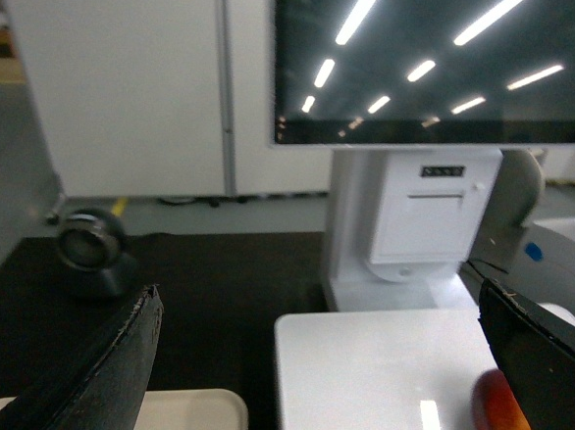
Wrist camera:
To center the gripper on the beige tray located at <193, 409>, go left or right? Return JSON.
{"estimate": "left"}
